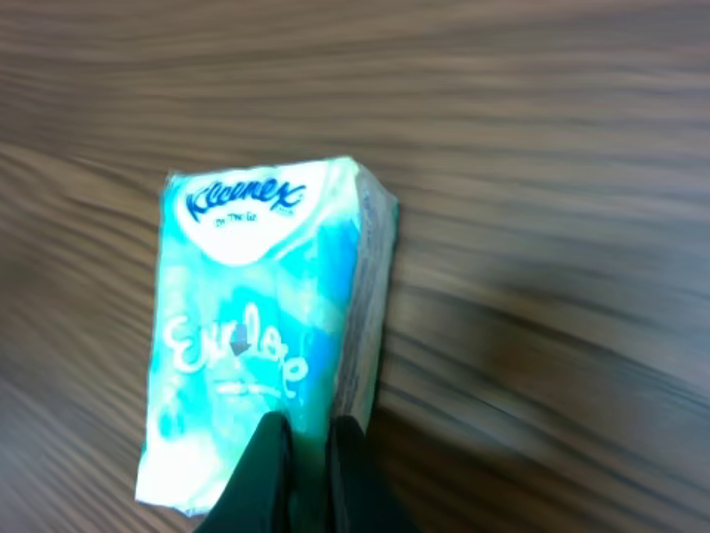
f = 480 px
**Question:** Hey, which is nearer the camera, the surface at x=156, y=77 or the surface at x=108, y=436?
**Answer:** the surface at x=108, y=436

**Question:** The surface at x=306, y=120 closer than the surface at x=127, y=105? Yes or no?
**Answer:** yes

**Question:** Which is farther away in this picture, the surface at x=317, y=43 or the surface at x=623, y=128?
**Answer:** the surface at x=317, y=43

**Question:** What's the depth of the surface at x=198, y=335 in this frame in cm?
**Answer:** roughly 9.3 cm

**Question:** Can you measure the surface at x=306, y=120 to the surface at x=623, y=128 in cm?
**Answer:** roughly 7.6 cm

**Question:** Based on this photo, what's the distance between the surface at x=127, y=105 and the surface at x=198, y=335 in cm?
**Answer:** roughly 11.1 cm

